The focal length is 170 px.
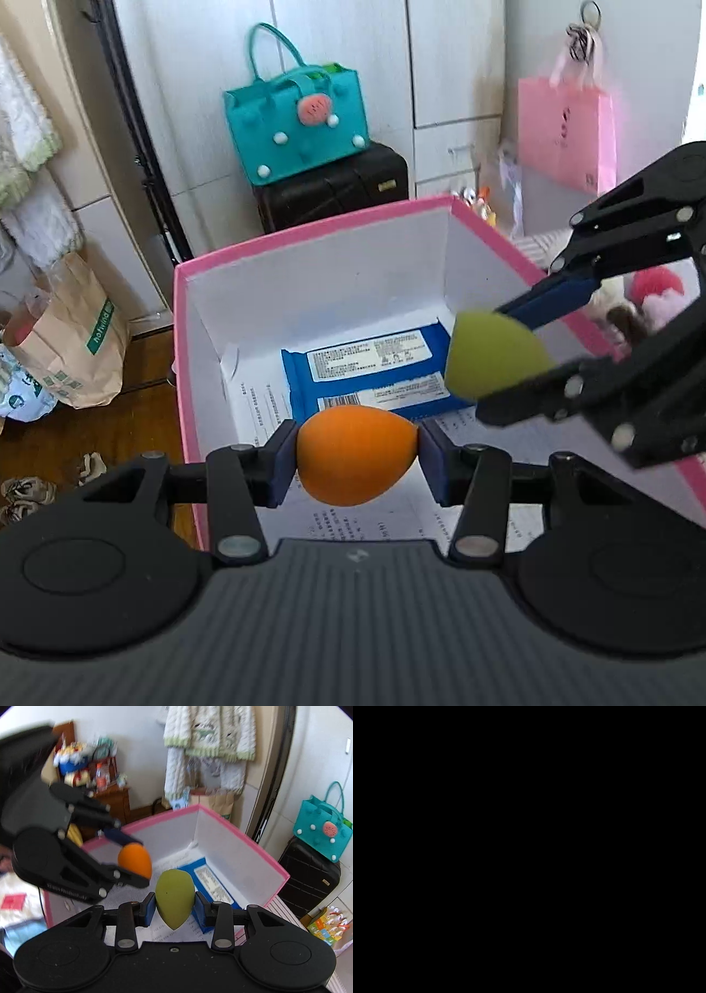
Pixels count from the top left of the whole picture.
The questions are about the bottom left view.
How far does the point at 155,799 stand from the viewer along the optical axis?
1.47 m

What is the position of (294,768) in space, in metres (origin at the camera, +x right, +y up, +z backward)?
(0.619, 0.465, -0.583)

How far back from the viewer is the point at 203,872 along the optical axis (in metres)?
0.29

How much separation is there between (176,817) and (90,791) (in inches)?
33.29

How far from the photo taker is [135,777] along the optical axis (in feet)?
4.01

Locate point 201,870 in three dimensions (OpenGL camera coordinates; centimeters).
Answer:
(5.0, -2.1, -29.1)

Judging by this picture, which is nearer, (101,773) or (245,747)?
(245,747)

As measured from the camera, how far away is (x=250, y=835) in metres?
1.23

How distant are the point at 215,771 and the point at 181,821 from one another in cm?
107.2

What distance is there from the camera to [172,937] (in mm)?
223

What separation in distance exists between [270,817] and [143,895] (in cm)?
91.7

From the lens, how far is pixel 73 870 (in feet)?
0.35

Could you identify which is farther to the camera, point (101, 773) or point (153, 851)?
point (101, 773)

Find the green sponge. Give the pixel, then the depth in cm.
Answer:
(175,899), 13.8 cm

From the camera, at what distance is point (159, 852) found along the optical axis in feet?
1.00

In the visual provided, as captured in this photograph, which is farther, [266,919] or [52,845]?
[52,845]

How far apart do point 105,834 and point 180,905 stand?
0.11m

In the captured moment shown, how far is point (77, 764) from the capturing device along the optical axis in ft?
2.50
